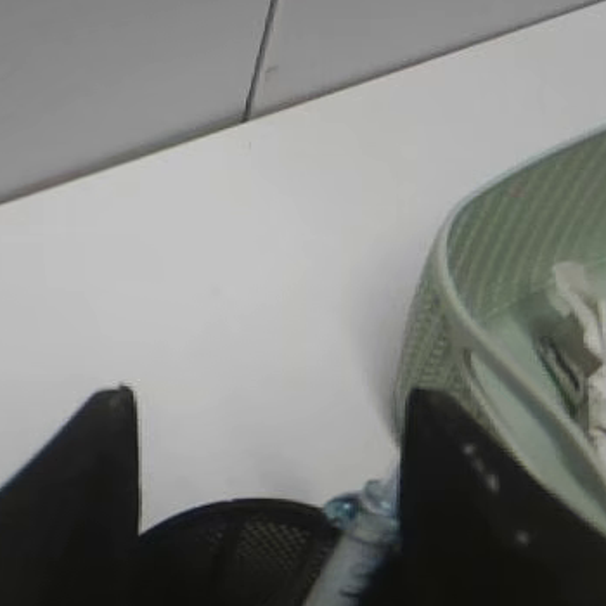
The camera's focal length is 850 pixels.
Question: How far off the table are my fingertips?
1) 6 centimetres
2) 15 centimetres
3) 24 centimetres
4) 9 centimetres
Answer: 2) 15 centimetres

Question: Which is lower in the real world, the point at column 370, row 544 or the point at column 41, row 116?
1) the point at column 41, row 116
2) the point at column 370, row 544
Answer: 1) the point at column 41, row 116

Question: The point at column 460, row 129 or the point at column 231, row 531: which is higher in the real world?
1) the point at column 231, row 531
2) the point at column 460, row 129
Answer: 1) the point at column 231, row 531

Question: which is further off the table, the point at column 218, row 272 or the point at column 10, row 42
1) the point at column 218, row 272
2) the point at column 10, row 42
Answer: 2) the point at column 10, row 42

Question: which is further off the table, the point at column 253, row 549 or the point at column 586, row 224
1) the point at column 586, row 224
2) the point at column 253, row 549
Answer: 2) the point at column 253, row 549

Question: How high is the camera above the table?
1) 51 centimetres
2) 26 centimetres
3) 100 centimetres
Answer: 2) 26 centimetres

